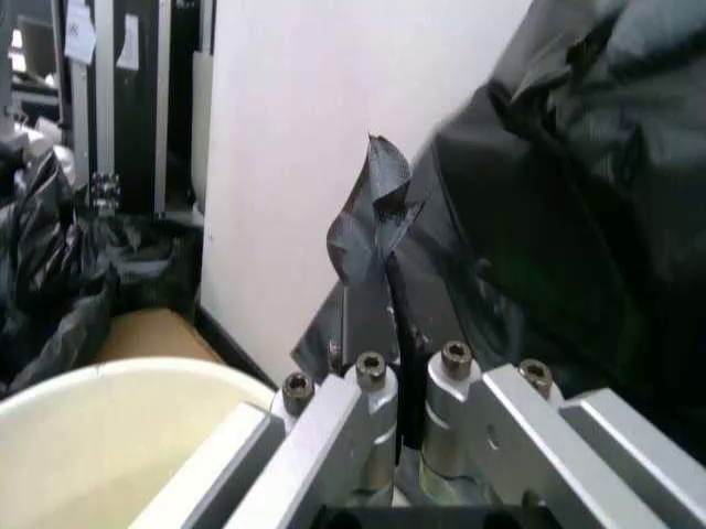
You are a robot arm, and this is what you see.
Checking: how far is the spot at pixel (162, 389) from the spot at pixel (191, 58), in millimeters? Roughly 1246 millimeters in a straight line.
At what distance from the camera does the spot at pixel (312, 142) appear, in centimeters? I'd estimate 58.2 centimeters.
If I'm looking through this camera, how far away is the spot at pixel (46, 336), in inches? It's about 25.2 inches away.
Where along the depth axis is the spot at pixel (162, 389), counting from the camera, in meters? 0.322 meters.
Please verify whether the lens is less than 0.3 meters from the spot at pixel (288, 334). no
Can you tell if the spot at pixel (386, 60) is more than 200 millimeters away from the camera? yes
